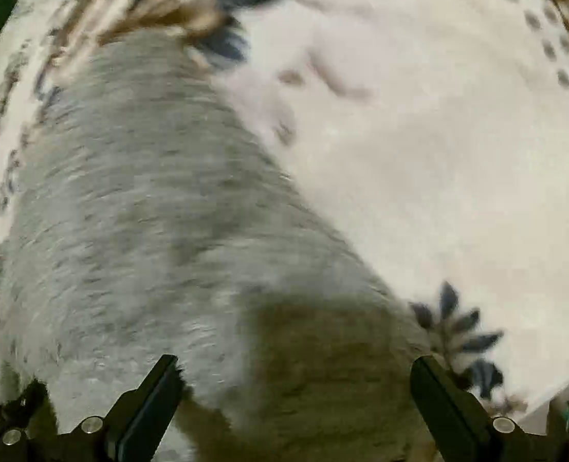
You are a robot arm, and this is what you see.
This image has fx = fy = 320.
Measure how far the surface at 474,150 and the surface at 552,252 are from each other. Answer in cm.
I get 7.7 centimeters.
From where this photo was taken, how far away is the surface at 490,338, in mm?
The depth is 146 millimeters.
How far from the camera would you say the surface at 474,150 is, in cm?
Close to 14.8 centimeters.
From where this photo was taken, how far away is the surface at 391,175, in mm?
163 millimeters or so.
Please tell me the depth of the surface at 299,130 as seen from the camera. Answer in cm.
Its depth is about 17.4 centimeters.
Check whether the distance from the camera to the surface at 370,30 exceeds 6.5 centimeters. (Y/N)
Y
